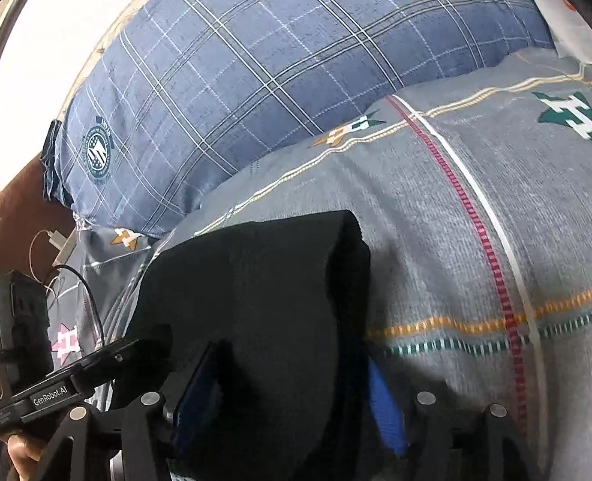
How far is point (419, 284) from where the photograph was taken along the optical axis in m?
0.12

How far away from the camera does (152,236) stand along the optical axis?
56.2cm

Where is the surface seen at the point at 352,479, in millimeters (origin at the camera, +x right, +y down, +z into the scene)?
(25, 96, 73)

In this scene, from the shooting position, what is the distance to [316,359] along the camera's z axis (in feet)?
0.28

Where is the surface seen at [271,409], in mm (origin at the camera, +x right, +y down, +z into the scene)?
(-8, 62, 84)

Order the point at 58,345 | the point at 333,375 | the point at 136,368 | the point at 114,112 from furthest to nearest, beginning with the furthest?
1. the point at 114,112
2. the point at 58,345
3. the point at 136,368
4. the point at 333,375

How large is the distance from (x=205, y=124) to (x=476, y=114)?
15.45 inches

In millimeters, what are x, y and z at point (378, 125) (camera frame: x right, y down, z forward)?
(89, -126, 256)

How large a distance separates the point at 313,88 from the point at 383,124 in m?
0.16

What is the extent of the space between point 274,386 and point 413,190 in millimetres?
144

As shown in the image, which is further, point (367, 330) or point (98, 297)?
point (98, 297)

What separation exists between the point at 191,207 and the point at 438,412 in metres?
0.53

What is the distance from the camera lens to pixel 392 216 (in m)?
0.16

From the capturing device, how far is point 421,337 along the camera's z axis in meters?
0.10

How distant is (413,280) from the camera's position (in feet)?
0.40

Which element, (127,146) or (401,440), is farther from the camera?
(127,146)

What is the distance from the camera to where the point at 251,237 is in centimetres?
13.6

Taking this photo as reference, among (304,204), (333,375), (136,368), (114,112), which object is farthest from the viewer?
(114,112)

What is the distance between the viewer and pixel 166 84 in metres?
0.38

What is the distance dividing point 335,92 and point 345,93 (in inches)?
0.59

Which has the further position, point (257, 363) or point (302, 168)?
point (302, 168)

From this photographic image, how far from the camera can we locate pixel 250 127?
399 millimetres

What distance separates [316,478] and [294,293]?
0.08 meters
